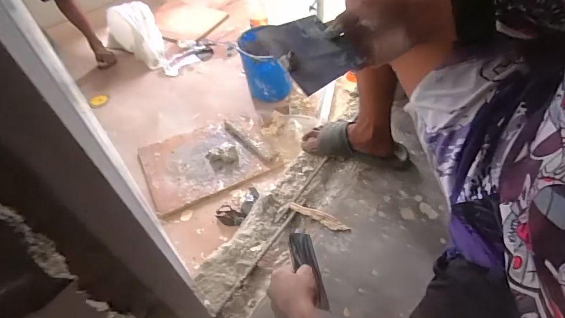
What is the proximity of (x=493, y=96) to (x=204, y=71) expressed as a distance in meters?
1.427

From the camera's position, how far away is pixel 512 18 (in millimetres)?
406

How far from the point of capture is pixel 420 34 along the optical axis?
45.3 cm

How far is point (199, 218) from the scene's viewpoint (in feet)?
3.682

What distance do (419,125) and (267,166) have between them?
72.6 cm

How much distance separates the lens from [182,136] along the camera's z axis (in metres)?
1.352

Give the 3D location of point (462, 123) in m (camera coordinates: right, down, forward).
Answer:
(0.272, -0.054, 0.494)

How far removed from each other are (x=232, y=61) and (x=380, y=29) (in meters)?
1.336

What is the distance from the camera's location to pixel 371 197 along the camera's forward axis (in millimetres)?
812

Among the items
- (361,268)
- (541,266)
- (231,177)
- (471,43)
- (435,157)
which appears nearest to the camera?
(541,266)

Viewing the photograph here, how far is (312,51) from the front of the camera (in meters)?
0.462

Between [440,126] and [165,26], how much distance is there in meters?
2.063

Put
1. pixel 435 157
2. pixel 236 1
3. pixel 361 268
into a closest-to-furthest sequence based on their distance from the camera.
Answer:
1. pixel 435 157
2. pixel 361 268
3. pixel 236 1

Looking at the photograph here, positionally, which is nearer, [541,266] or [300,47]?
[541,266]

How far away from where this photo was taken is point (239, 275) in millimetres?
709

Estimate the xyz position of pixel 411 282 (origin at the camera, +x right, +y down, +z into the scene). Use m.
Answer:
(0.268, 0.257, 0.681)

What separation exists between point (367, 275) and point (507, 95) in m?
0.435

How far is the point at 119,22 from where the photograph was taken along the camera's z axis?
1.684 m

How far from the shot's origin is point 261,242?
0.770m

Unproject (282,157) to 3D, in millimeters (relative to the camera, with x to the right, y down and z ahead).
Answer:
(-1, -8, 1302)

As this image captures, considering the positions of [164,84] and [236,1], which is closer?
[164,84]

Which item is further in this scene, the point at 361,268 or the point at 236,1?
the point at 236,1

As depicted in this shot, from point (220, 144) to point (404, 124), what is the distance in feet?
2.264
